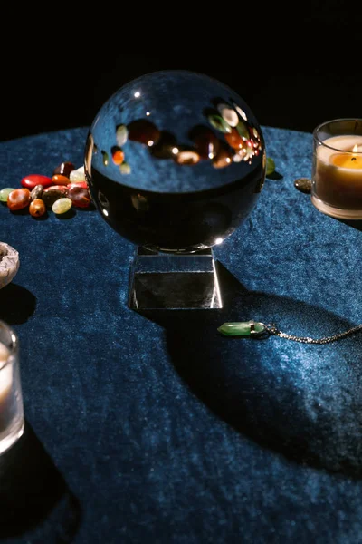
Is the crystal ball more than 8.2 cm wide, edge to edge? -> yes
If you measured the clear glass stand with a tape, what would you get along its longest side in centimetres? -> 6.6
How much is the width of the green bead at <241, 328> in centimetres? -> 1.0
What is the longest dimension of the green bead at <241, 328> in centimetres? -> 3.3
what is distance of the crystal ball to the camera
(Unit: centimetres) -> 71.0
